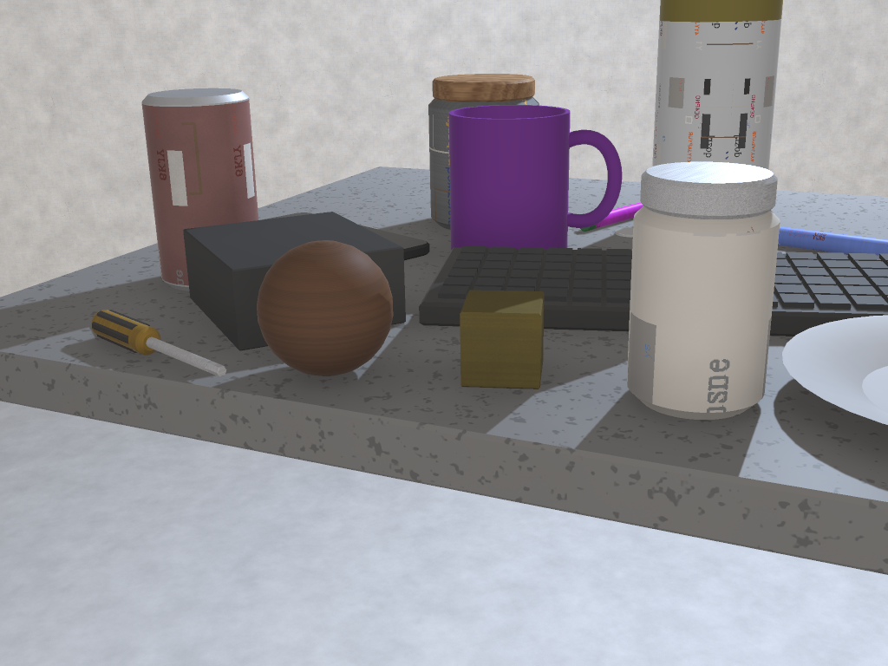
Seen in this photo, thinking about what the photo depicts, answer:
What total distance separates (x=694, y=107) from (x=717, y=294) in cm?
35.9

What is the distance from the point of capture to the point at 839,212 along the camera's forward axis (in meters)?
0.835

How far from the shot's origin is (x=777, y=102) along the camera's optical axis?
10.439 feet

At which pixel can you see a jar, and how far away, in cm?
(702, 288), 42.2 cm

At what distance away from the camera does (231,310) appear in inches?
21.34

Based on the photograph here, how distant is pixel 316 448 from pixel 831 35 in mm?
3086

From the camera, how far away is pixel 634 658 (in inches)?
58.34

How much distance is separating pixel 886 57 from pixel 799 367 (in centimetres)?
308.3

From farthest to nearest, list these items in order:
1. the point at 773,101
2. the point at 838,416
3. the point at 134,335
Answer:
the point at 773,101 → the point at 134,335 → the point at 838,416

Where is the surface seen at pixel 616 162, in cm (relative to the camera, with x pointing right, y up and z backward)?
(11.8, 11.7, -69.7)

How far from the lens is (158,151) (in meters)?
0.626

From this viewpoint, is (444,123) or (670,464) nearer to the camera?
(670,464)

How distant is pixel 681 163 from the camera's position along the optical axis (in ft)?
1.502

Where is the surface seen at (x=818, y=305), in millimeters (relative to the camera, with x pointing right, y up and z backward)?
(204, 15, -554)

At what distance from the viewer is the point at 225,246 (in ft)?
1.893

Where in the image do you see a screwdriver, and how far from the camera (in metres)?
(145, 340), 0.532 metres

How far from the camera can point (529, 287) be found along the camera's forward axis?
1.935ft

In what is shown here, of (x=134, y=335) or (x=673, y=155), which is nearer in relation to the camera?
(x=134, y=335)

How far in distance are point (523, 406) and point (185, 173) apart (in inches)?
11.16
